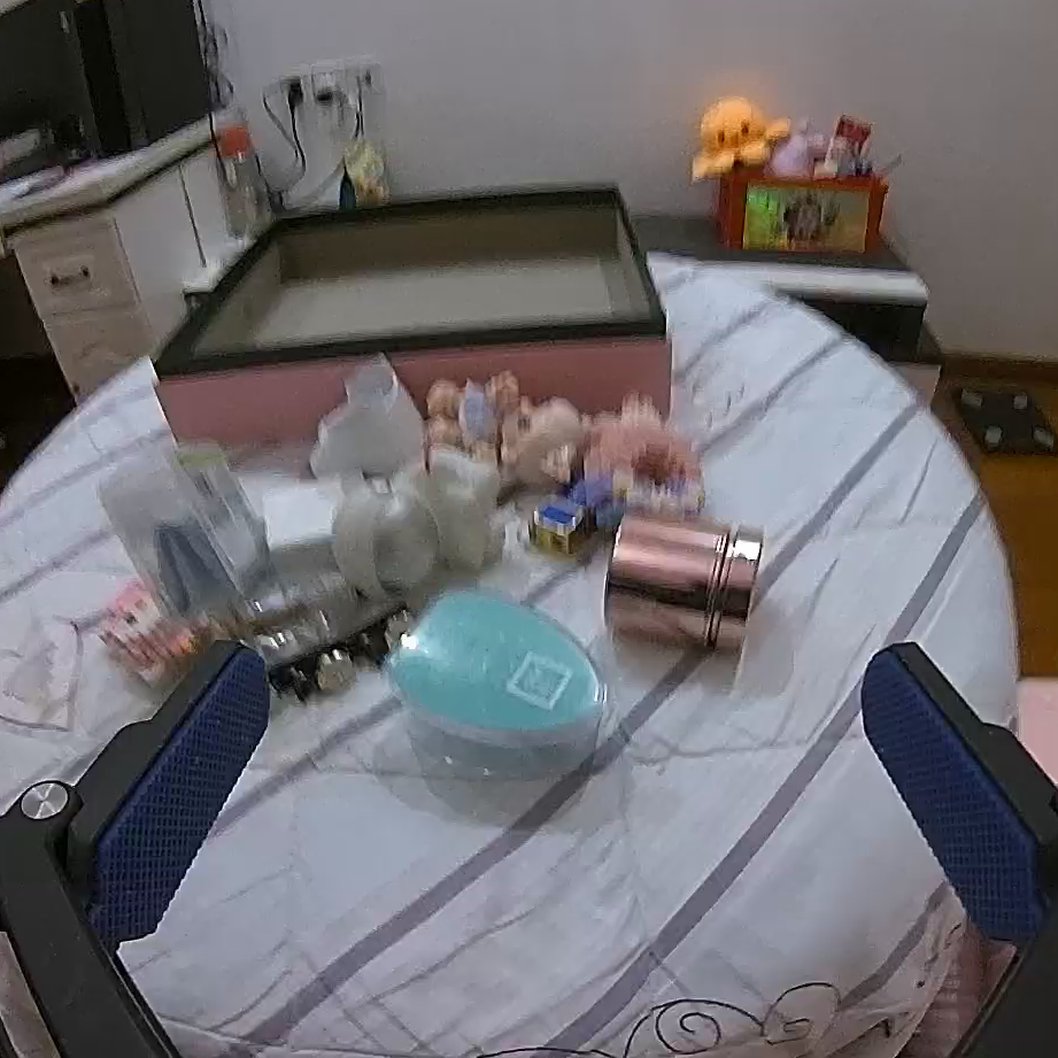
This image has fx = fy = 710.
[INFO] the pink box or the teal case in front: the teal case
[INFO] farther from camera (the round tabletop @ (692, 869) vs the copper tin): the copper tin
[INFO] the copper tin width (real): 5.1 cm
